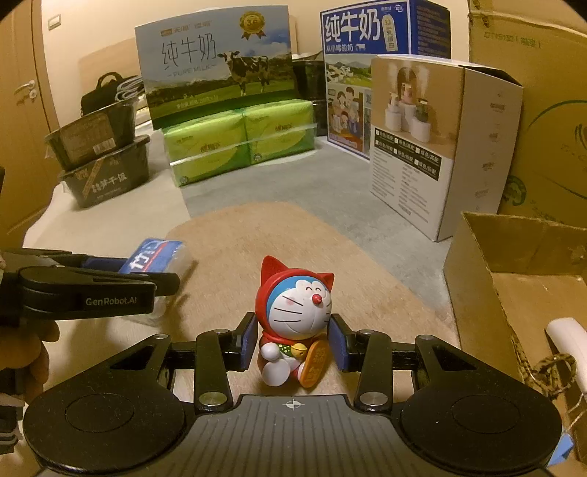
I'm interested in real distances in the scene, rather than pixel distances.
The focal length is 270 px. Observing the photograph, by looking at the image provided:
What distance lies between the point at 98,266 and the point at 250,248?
149 mm

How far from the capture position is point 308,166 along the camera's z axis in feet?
1.40

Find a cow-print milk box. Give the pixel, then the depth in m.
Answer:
(217,62), 0.367 m

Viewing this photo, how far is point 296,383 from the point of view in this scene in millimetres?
155

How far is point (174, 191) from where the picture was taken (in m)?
0.40

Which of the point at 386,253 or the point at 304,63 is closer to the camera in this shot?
the point at 386,253

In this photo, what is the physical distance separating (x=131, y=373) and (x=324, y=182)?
0.35m

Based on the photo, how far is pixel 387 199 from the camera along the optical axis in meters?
0.32

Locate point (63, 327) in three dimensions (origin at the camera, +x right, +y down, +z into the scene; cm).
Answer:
(-23.4, 7.5, 20.1)

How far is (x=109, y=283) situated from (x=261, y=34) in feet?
1.53

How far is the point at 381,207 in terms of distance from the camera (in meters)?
0.32

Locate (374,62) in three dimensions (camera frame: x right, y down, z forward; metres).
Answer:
(0.091, -0.212, 0.240)

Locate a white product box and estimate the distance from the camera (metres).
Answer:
(422, 147), 0.231 metres

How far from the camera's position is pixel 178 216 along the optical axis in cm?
34.0

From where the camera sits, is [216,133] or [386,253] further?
[216,133]

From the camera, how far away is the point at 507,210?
0.900ft

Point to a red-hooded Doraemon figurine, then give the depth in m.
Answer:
(295, 316), 0.124 m

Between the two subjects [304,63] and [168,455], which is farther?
[304,63]

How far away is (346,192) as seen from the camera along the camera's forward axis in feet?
1.15

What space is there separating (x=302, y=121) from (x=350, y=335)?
1.401 feet

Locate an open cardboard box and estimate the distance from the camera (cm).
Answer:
[525, 279], 19.8 cm
